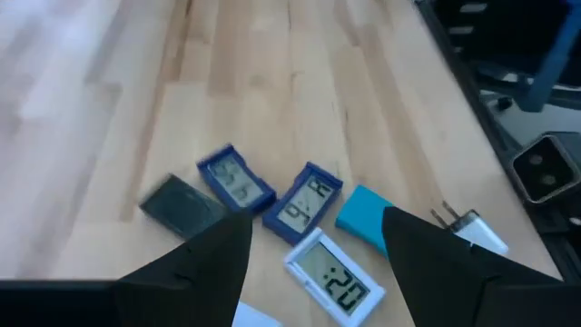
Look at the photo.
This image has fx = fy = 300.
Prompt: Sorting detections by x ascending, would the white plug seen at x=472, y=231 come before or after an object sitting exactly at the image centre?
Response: after

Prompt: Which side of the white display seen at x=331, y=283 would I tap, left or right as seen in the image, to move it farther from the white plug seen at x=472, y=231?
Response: right

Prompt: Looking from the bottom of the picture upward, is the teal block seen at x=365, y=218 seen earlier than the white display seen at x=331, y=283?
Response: no

